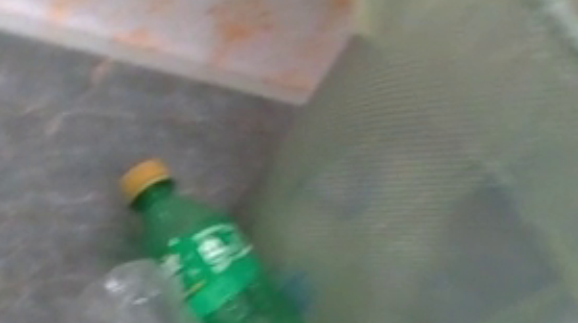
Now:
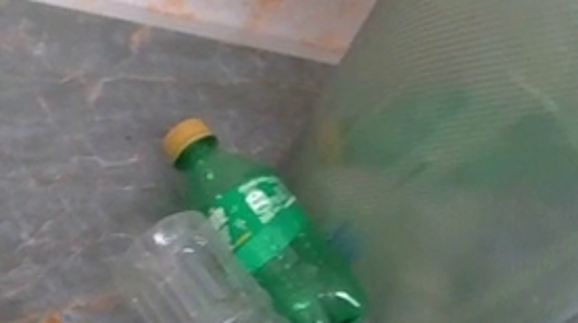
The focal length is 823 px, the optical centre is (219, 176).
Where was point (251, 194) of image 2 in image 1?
[206, 243]
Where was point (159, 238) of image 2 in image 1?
[111, 286]
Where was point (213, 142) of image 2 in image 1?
[171, 185]
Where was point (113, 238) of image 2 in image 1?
[65, 280]
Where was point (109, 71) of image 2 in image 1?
[69, 105]
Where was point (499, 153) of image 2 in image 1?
[453, 220]
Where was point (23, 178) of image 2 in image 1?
out of view
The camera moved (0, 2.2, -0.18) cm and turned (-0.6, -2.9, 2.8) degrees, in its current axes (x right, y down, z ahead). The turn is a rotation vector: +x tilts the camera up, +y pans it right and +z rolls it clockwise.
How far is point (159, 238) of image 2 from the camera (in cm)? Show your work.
Match in image 1: (111, 286)
Lens distortion: small
Corrected for the turn = (111, 286) rotated by (0.6, 2.9, -2.8) degrees = (158, 281)
Disparity in y = 281 − 238 = 43 px
Pixels from centre = 281 − 176 = 105 px
Depth = (focal length × move down − pixels from centre × move ahead) ÷ disparity = (823 × 2.2 − 105 × (-0.18)) ÷ 43 = (1810.6 − (-18.9)) ÷ 43 = 1829.5 ÷ 43 = 42.5 cm
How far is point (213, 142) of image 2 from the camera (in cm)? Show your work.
Match in image 1: (171, 185)
Lens distortion: small
Corrected for the turn = (171, 185) rotated by (0.6, 2.9, -2.8) degrees = (213, 178)
Disparity in y = 178 − 142 = 36 px
Pixels from centre = 178 − 176 = 2 px
Depth = (focal length × move down − pixels from centre × move ahead) ÷ disparity = (823 × 2.2 − 2 × (-0.18)) ÷ 36 = (1810.6 − (-0.36)) ÷ 36 = 1810.96 ÷ 36 = 50.3 cm
